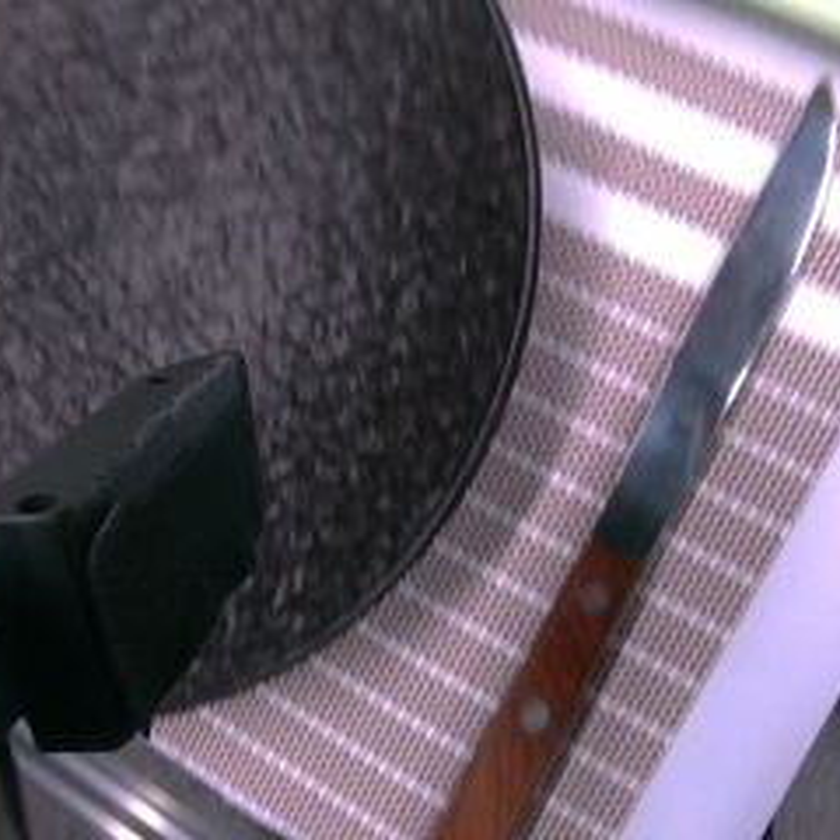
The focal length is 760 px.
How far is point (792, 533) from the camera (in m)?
0.157
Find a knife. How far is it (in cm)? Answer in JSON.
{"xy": [677, 474], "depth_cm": 15.8}
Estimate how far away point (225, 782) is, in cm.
17.6
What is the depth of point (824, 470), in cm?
15.6
